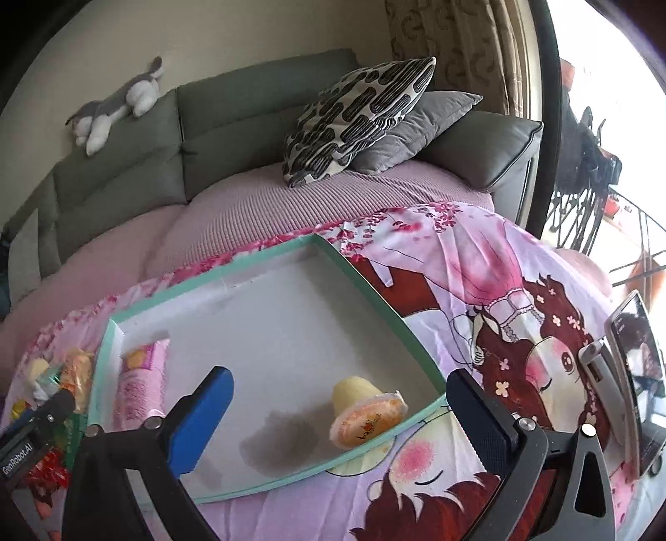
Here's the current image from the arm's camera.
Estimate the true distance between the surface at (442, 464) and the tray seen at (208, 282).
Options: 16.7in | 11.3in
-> 11.3in
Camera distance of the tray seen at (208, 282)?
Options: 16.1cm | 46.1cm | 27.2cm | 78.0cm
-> 27.2cm
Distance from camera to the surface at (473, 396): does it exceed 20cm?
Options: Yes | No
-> No
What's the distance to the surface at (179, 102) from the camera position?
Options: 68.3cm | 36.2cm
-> 68.3cm
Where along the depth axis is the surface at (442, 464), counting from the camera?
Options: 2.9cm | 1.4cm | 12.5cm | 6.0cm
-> 12.5cm
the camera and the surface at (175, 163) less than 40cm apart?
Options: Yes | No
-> No
